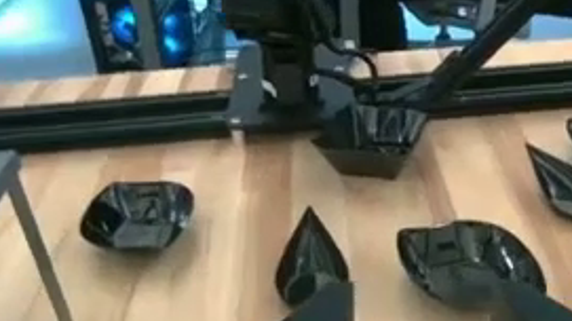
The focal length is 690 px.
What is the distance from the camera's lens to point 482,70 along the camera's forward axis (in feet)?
2.364

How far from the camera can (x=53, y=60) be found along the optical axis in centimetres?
313.6

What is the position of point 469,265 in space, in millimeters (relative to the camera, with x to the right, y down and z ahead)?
(123, 70, 444)

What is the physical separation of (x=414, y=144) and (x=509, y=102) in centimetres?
14.3

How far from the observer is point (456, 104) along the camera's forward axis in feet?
2.202

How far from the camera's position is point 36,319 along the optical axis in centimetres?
48.3

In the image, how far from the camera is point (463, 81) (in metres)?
0.664

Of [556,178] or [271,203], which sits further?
[271,203]

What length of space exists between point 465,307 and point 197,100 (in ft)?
1.279

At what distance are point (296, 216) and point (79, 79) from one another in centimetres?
41.9

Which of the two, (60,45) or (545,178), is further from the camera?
(60,45)

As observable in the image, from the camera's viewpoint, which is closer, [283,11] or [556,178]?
[556,178]

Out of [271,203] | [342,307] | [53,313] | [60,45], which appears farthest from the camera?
[60,45]

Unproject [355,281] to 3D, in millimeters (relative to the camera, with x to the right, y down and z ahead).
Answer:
(50, 86, 478)

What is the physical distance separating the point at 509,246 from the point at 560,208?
0.303ft

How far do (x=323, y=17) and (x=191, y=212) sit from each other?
239 mm

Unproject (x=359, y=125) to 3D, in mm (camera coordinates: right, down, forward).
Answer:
(68, -31, 615)

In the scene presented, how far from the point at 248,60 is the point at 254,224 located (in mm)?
263

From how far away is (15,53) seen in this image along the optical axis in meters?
3.271

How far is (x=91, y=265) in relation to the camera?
0.533 meters

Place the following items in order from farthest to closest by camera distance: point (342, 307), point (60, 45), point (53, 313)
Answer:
point (60, 45) → point (53, 313) → point (342, 307)

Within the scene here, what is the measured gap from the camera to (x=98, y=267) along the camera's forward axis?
20.83 inches

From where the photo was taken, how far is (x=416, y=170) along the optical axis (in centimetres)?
59.8
